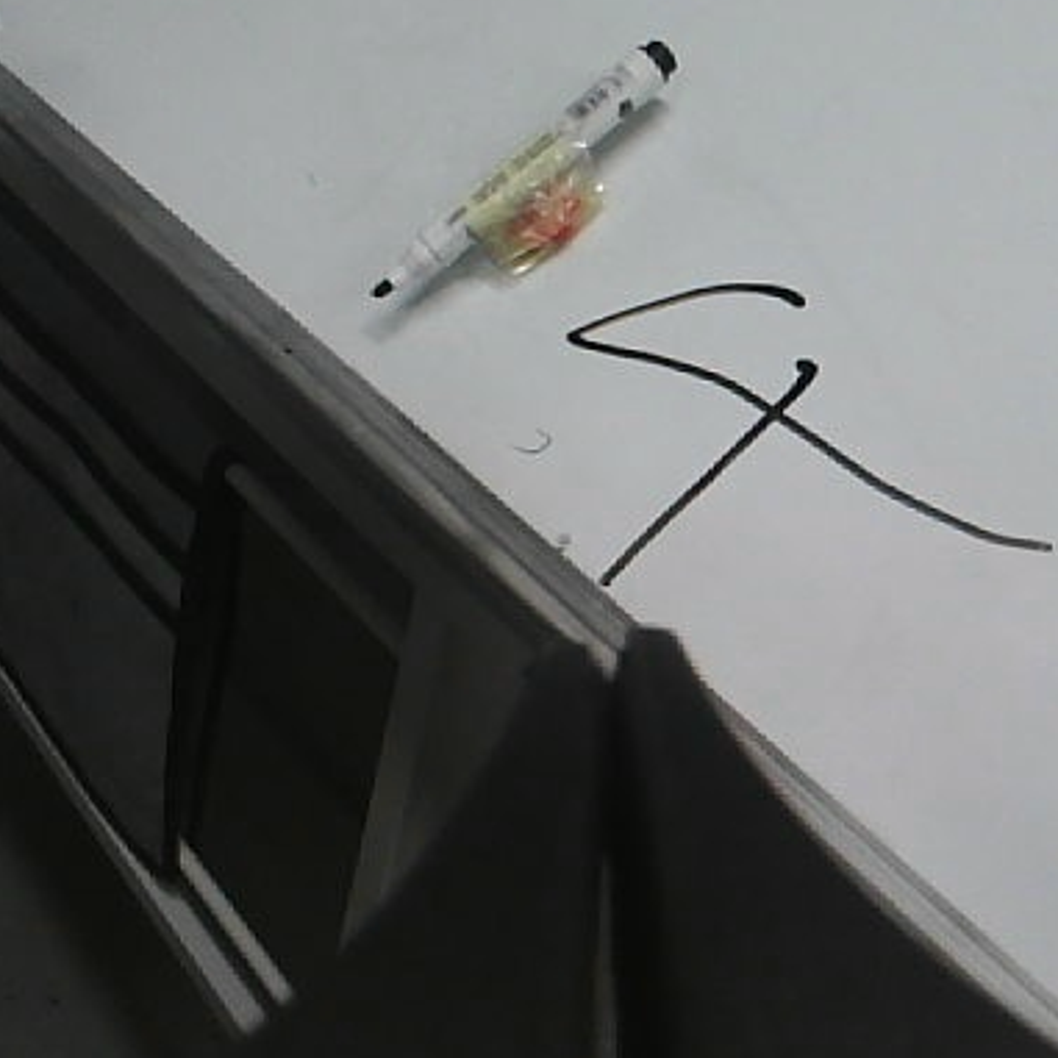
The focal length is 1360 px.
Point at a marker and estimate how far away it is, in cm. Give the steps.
Location: (537, 198)
Edges: (509, 158), (574, 234)
Size in pixels = sqrt((574 - 509)**2 + (234 - 158)**2) = 100 px
Physical size ~ 3.4 cm
Depth = focal length * physical size / size in pixels = 1360 * 3.4 / 100 = 46.2 cm
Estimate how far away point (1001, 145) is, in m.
0.426
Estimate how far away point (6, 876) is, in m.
1.238
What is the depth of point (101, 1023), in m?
1.150
